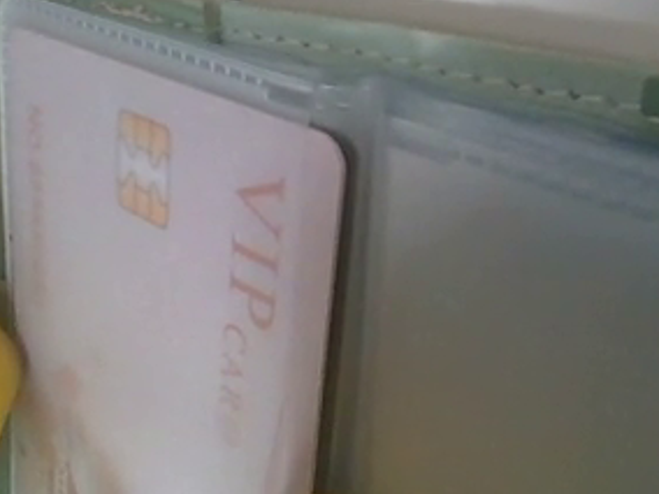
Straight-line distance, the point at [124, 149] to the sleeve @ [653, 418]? 0.059 meters.
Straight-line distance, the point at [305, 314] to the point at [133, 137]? 0.027 meters.
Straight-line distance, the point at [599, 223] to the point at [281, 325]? 0.032 meters.
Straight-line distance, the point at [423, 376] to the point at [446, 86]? 0.027 meters.
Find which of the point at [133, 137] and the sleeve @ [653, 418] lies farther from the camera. The point at [133, 137].
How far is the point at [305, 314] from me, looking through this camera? 0.088 meters.
